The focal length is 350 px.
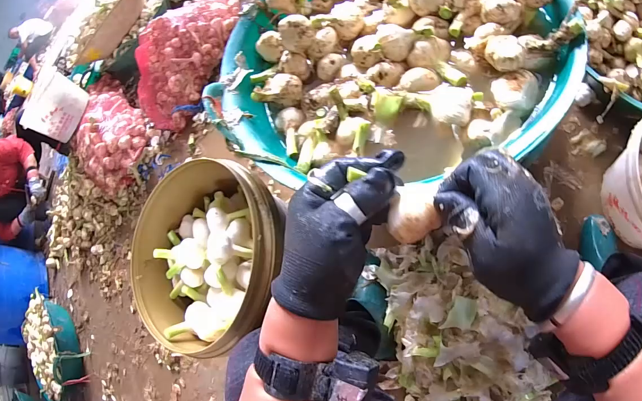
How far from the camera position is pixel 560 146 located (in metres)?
0.622

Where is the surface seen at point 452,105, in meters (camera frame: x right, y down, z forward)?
(0.158, -0.122, 0.402)

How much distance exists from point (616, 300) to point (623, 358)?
0.137 ft

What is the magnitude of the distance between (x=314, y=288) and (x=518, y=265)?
5.65 inches

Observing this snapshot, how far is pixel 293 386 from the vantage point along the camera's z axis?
0.803 ft

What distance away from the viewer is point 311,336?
26.1cm

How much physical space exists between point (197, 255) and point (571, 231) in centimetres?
71.6

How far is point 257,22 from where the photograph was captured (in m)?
0.579

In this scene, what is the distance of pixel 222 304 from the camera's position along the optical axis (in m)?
0.556

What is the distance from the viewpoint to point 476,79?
16.51 inches

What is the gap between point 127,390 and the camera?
3.247 ft

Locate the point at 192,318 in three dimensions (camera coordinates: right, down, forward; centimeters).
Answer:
(-23.0, 19.3, 55.1)

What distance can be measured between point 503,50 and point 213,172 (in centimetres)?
50.3

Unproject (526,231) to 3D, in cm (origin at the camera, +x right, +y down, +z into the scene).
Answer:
(12.1, 1.6, 18.1)

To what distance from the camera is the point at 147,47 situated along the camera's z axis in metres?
1.005

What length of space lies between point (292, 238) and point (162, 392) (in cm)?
100.0

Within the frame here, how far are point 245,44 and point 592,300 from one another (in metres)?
0.610

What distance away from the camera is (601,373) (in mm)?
155
